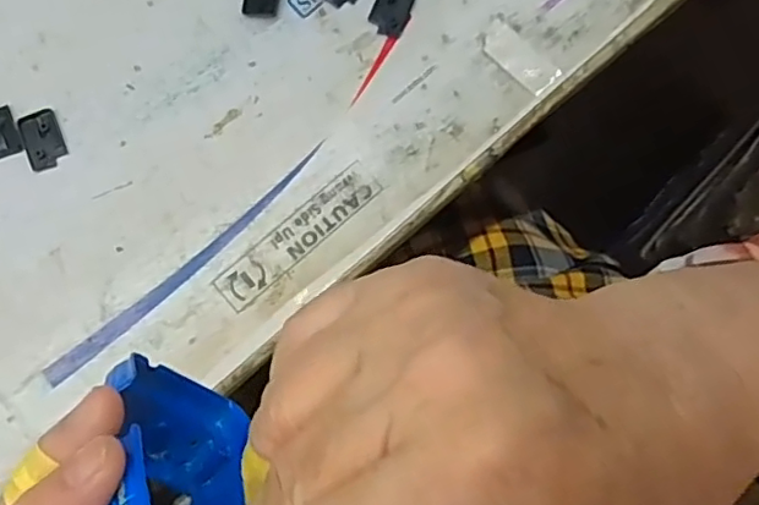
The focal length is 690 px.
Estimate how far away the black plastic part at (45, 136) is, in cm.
34.1
